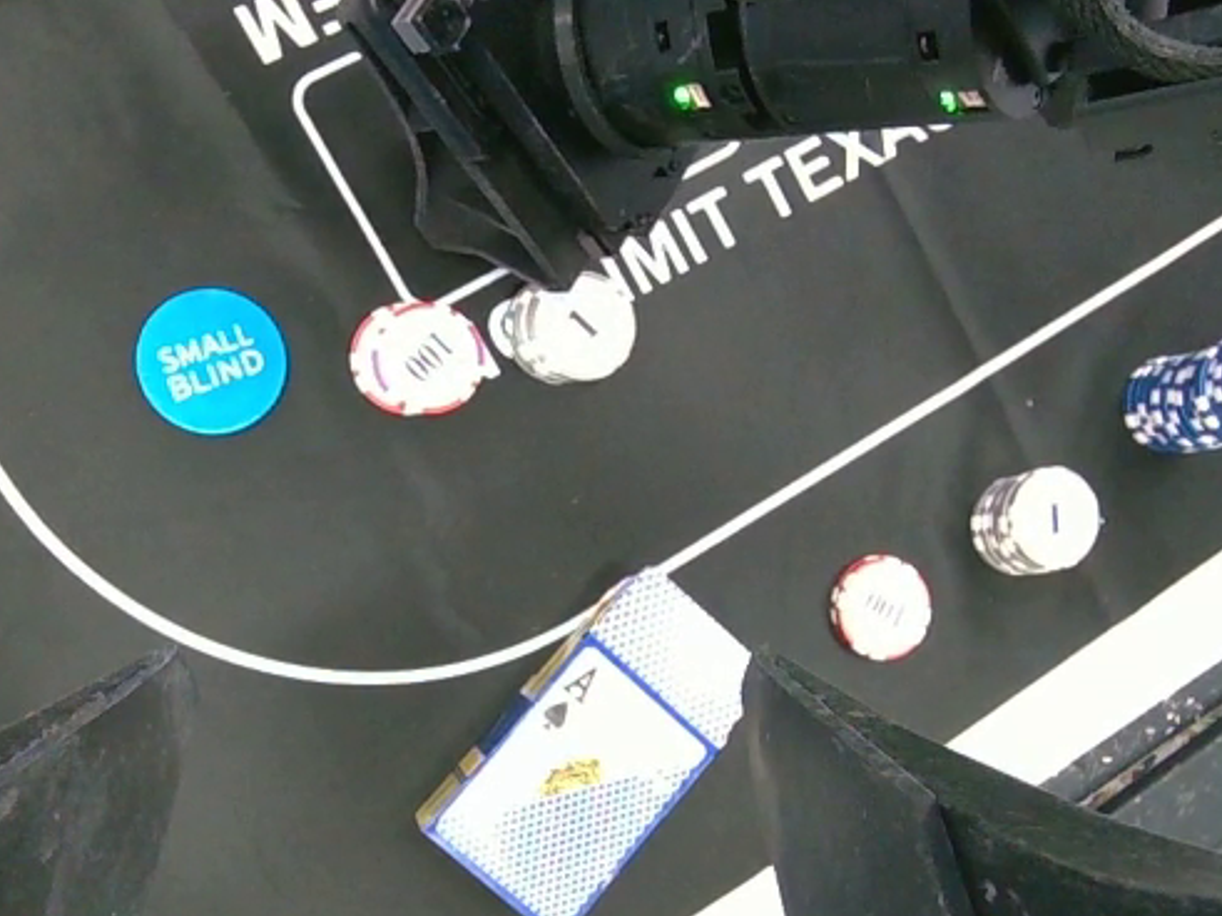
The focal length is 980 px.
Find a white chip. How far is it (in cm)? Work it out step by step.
Pixel: (879, 596)
Opposite edges: (882, 556), (882, 660)
Span in the image = 660 − 556 = 104 px
Actual span ≈ 4.1 cm
Distance = focal length × actual span / span in the image = 980 × 4.1 / 104 = 38.6 cm
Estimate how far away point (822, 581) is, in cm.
38.3
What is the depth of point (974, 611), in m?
0.396
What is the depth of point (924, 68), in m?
0.178
